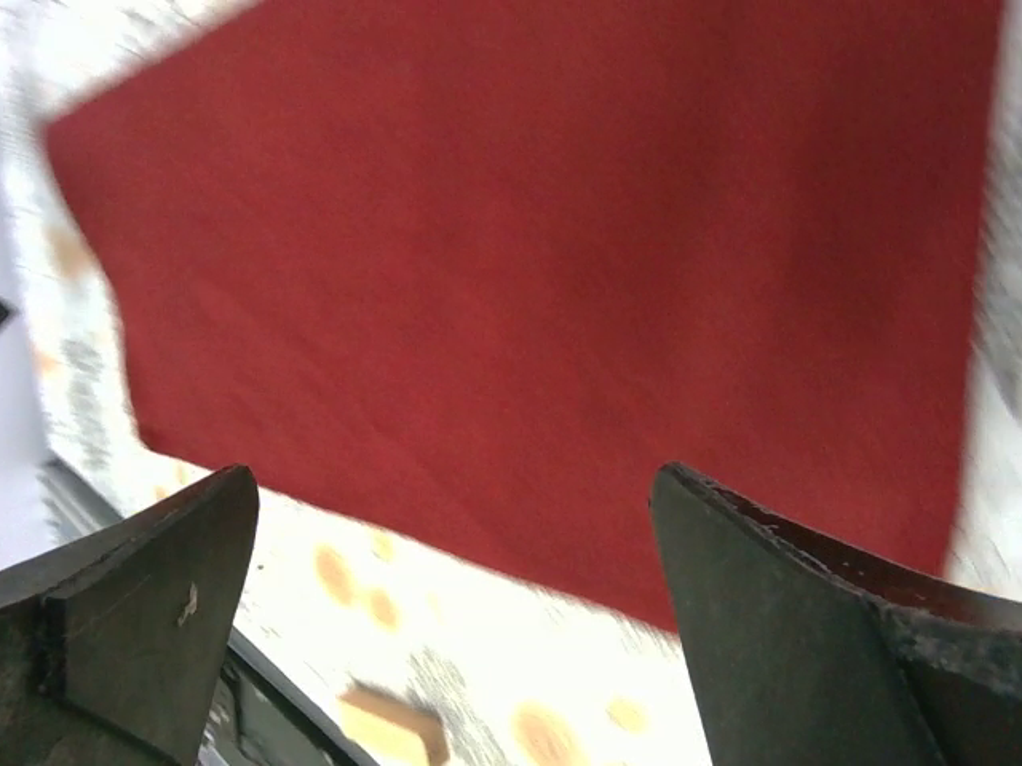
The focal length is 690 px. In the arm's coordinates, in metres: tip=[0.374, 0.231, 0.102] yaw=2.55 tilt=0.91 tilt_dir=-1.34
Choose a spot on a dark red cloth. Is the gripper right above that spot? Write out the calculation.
Dark red cloth: at (532, 246)
Spot straight below the gripper: (666, 379)
Error right in the picture ≈ -0.052 m
Error up in the picture ≈ 0.038 m
Picture right, in the arm's axes = (cos(yaw), sin(yaw)) = (cos(2.55), sin(2.55)) = (-0.830, 0.558)
Picture up, in the arm's axes = (-sin(yaw), cos(yaw)) = (-0.558, -0.830)
Move = error right · picture right + error up · picture up = -0.052 · (-0.830, 0.558) + 0.038 · (-0.558, -0.830) = (0.022, -0.061) m
New position = tip + move = (0.374, 0.231) + (0.022, -0.061) = (0.396, 0.170) m
Distance to move = √(0.022² + (-0.061)²) = 0.065 m
Lined up (within 0.02 m)? 0.065 ≥ 0.02, so no
